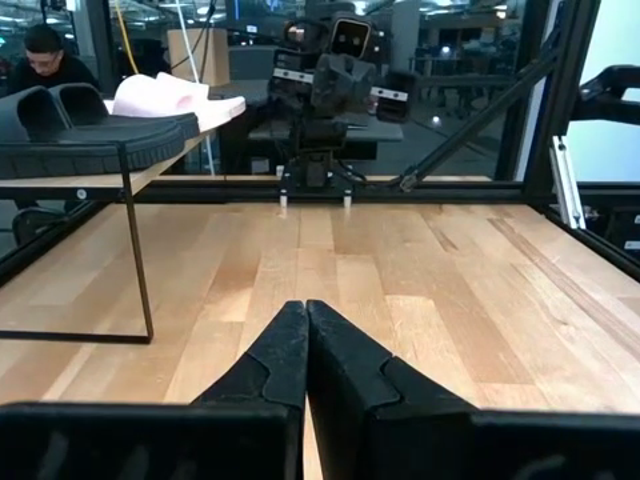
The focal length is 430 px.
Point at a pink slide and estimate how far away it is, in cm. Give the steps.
Position in the image: (164, 95)
Edges: (117, 89), (239, 113)
Size in pixels = √((239 − 117)² + (113 − 89)²) = 124 px
Physical size ≈ 15.7 cm
Distance from the camera = focal length × physical size ÷ size in pixels = 430 × 15.7 ÷ 124 = 54.4 cm
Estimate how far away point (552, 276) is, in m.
0.485
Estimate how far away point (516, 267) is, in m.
0.507
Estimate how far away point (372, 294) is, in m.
0.459
